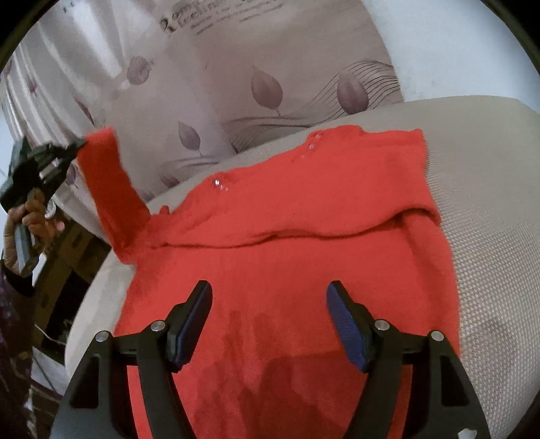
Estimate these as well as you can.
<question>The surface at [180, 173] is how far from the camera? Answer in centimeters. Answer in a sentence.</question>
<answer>It's 51.8 centimetres away.</answer>
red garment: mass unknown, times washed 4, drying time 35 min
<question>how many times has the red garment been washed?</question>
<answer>The red garment has been washed 4 times.</answer>
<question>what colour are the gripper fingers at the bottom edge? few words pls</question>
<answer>Black</answer>
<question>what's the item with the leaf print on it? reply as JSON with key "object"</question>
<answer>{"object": "fabric sheet or cover"}</answer>
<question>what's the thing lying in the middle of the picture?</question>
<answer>It's a piece of clothing that looks like a long-sleeved top.</answer>
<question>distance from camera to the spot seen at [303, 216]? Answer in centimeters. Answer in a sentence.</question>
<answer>Its depth is about 17.3 centimetres.</answer>
